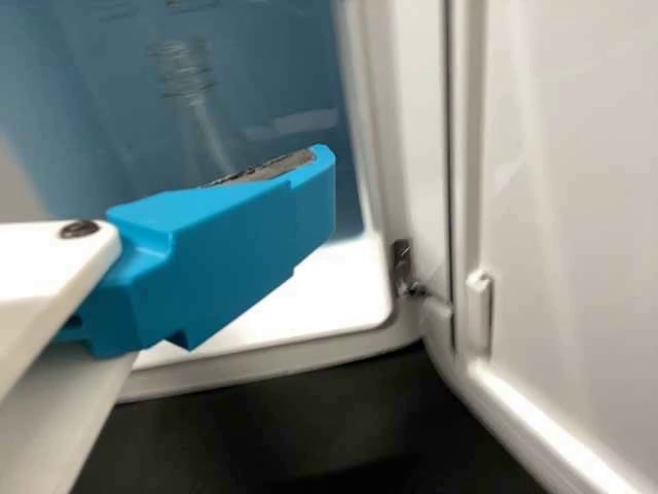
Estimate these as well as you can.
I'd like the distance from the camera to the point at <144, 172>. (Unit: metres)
0.404 m
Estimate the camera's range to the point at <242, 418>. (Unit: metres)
0.243 m
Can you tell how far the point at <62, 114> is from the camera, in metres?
0.325 m
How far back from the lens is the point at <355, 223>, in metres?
0.330 m
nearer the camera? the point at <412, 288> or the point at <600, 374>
the point at <600, 374>
